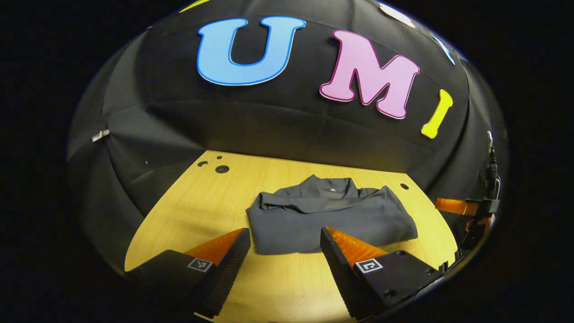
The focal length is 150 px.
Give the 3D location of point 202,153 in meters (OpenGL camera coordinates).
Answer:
(-0.375, 0.044, -0.583)

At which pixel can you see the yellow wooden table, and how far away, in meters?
[199,208], 0.343 meters

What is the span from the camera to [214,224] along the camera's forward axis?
1.005ft

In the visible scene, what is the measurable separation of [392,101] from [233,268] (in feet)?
1.913

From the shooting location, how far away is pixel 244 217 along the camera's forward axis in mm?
348

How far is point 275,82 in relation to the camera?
1.174 feet

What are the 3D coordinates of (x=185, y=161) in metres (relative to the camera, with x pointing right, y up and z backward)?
(-0.474, 0.005, -0.573)

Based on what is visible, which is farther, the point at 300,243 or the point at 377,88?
the point at 377,88

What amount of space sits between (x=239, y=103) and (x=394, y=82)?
0.506 m

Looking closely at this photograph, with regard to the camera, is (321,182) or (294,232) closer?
(294,232)

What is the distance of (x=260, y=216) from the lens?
35.0 centimetres

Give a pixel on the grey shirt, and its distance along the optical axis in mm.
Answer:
[330, 217], 372 mm

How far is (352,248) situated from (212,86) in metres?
0.513

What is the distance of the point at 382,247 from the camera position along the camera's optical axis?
279 mm

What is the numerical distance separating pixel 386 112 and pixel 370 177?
33.0 centimetres

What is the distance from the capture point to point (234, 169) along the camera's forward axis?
1.751ft

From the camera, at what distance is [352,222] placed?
0.361m

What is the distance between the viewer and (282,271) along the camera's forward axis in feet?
0.733
